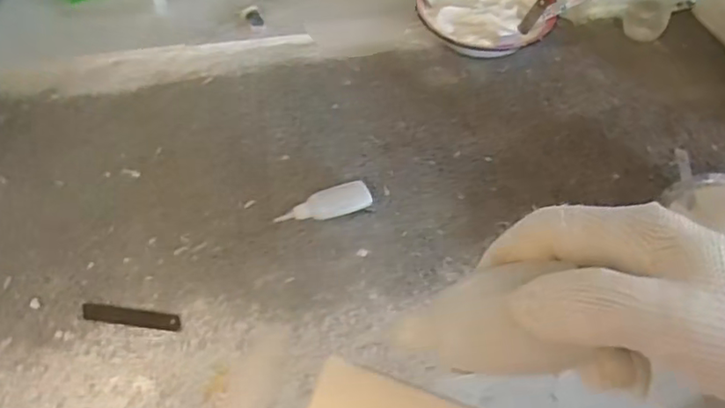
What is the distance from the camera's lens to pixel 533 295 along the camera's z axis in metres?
0.232

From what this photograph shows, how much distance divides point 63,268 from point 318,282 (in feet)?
0.843

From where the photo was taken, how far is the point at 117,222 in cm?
64.6

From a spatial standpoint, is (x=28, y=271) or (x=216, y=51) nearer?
(x=28, y=271)

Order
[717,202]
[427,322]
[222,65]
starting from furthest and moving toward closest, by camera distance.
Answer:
[222,65] > [717,202] > [427,322]

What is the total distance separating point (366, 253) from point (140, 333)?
22.5 centimetres

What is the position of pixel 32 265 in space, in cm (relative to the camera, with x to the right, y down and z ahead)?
(-33.2, 6.1, 60.8)

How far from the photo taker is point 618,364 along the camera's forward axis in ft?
0.807

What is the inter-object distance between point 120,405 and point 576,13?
81.0 centimetres

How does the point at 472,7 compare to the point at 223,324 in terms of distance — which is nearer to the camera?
the point at 223,324

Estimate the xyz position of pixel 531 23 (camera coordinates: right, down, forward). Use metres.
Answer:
(0.229, -0.245, 0.819)

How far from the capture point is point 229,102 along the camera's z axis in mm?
784

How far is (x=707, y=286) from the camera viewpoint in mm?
212

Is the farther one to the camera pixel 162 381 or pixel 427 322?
pixel 162 381

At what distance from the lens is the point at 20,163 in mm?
713

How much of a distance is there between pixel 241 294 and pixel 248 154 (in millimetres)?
202

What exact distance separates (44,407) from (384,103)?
0.498 m

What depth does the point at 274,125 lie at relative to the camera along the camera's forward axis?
748 millimetres

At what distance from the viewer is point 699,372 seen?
0.687 feet

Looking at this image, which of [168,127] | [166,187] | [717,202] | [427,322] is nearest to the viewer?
[427,322]

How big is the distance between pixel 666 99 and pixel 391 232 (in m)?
0.425

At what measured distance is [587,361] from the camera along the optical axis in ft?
0.809

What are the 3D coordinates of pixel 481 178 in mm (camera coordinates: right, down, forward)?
(134, -29, 681)
